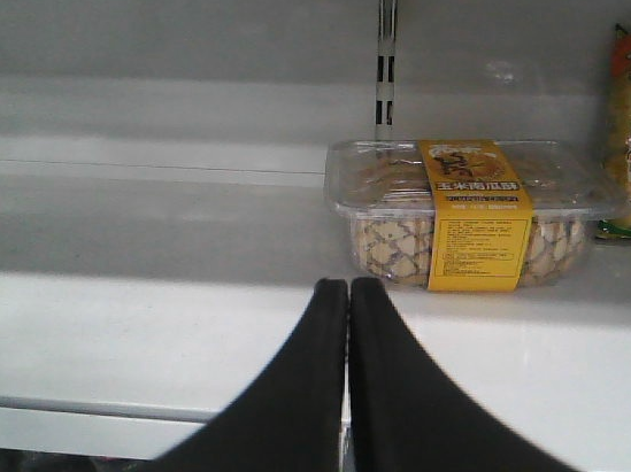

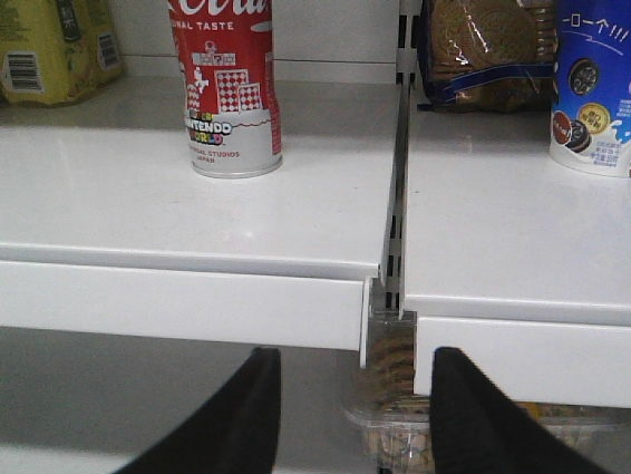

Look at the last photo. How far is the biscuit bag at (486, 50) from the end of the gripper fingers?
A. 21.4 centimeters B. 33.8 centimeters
B. 33.8 centimeters
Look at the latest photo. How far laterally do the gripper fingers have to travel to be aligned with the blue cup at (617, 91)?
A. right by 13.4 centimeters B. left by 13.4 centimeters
A. right by 13.4 centimeters
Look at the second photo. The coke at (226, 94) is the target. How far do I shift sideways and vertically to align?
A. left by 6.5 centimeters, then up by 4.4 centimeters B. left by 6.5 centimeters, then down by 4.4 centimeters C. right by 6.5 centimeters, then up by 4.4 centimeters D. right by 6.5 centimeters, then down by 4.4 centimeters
A. left by 6.5 centimeters, then up by 4.4 centimeters
